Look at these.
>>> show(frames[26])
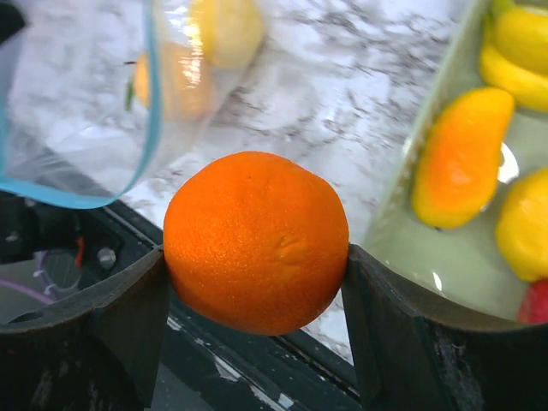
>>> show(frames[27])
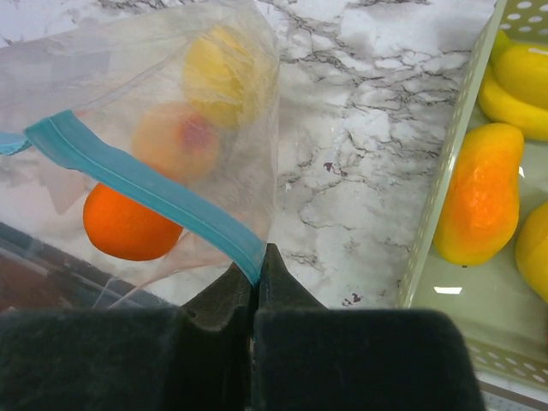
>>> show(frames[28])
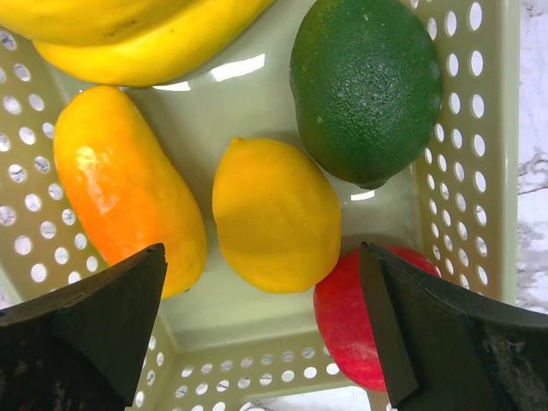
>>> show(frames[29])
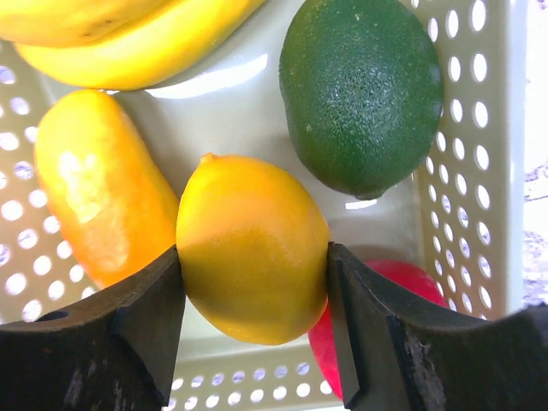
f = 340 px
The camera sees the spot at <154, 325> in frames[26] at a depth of 11.1cm.
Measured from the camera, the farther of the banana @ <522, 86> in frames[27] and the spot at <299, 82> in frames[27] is the spot at <299, 82> in frames[27].
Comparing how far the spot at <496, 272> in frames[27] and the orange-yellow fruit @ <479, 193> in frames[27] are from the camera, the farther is the spot at <496, 272> in frames[27].
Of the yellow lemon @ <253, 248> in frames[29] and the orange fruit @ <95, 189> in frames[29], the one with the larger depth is the orange fruit.
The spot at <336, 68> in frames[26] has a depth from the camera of 34.4cm.
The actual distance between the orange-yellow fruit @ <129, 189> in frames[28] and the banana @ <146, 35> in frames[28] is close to 6.9cm.
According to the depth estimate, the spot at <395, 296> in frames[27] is 33.2cm from the camera.
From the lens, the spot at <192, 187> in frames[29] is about 12.7cm away.
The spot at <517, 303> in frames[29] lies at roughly 12.4cm from the camera.
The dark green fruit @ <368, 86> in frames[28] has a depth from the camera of 12.5cm.
